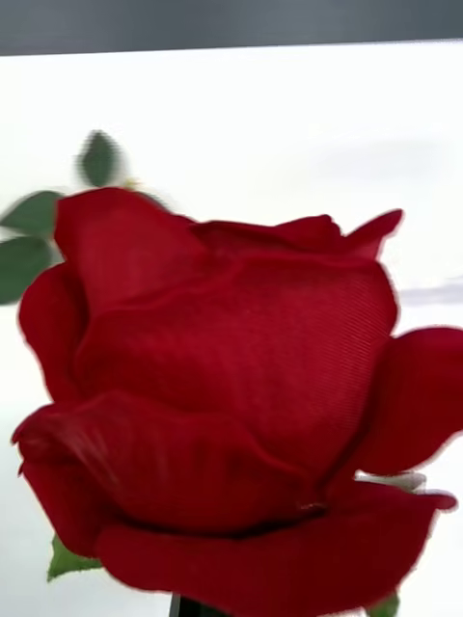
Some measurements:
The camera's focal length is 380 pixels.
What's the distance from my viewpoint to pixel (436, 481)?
Depth: 0.28 m.
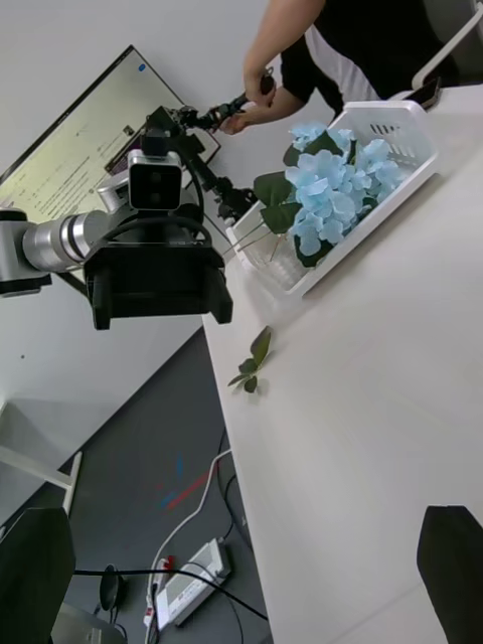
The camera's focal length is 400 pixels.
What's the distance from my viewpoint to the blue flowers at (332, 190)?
Depth: 0.64 m.
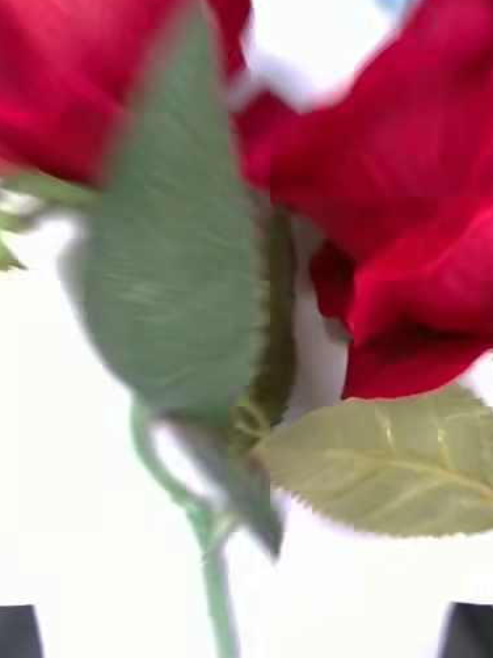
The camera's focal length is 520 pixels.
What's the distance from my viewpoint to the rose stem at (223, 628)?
Depth: 0.12 m.
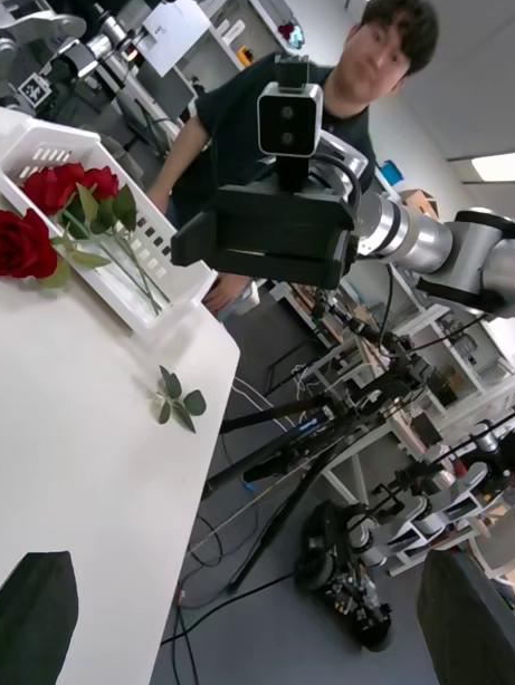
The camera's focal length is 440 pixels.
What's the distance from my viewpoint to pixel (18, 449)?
Depth: 0.42 m.
